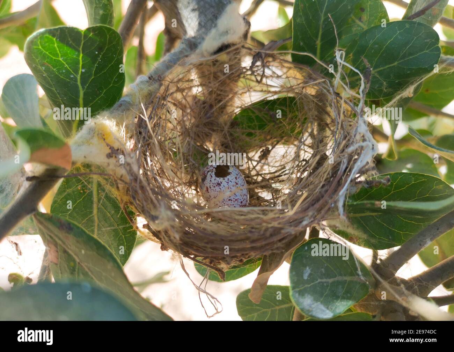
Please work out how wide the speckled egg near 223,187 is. Roughly 14mm.
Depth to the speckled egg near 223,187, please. Roughly 172mm.
